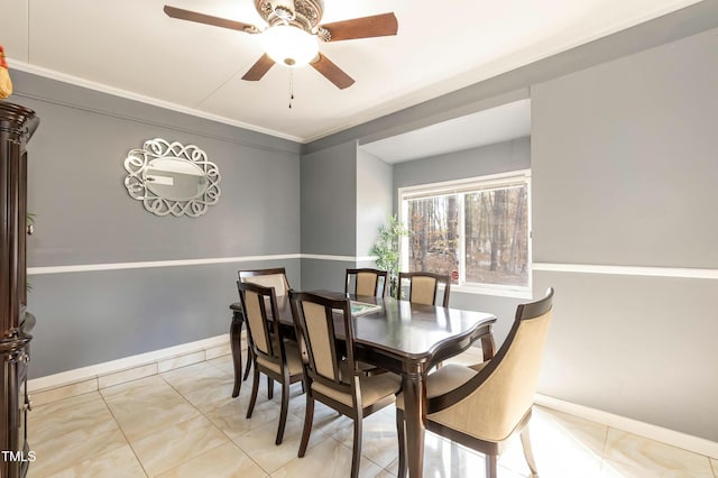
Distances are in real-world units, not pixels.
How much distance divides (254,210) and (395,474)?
328 centimetres

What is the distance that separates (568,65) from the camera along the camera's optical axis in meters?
2.37

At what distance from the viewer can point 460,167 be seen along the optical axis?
373 cm

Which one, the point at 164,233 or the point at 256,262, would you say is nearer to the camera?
the point at 164,233

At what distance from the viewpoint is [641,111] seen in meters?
2.06

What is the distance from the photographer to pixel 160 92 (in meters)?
3.11

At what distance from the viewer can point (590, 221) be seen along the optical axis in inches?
88.8

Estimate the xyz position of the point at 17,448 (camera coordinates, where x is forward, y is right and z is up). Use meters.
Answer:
(1.26, -1.37, -0.84)

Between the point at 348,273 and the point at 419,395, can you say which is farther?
the point at 348,273

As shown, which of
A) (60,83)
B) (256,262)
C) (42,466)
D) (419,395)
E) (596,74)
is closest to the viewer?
(419,395)

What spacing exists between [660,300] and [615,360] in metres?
0.50

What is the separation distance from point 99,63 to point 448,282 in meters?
3.43

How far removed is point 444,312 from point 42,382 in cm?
334

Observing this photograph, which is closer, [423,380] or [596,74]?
[423,380]

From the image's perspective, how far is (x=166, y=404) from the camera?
258 centimetres

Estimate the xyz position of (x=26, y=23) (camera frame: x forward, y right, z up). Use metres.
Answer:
(2.11, -2.23, 1.45)

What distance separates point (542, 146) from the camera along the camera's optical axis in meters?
2.46

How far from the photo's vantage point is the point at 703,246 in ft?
6.15

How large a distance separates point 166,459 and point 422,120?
3.42m

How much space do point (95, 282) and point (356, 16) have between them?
318 centimetres

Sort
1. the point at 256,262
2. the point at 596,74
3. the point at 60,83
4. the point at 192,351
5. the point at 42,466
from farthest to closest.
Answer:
the point at 256,262 > the point at 192,351 > the point at 60,83 > the point at 596,74 > the point at 42,466

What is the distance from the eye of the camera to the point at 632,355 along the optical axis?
2104 mm

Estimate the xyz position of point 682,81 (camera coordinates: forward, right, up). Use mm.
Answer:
(1930, 1985, 967)
